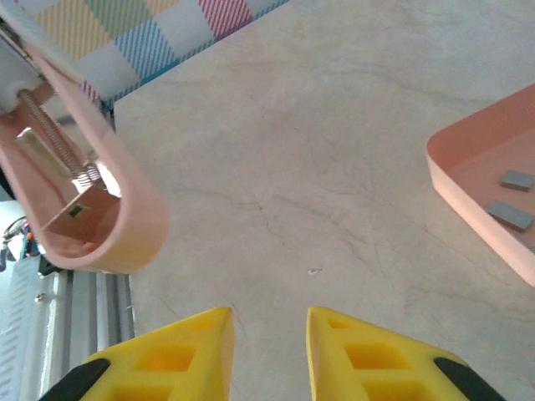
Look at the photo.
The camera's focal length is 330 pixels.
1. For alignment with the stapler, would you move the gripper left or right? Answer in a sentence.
The stapler is positioned to the gripper's left.
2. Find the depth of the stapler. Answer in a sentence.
The stapler sits 7.2 cm from the camera.
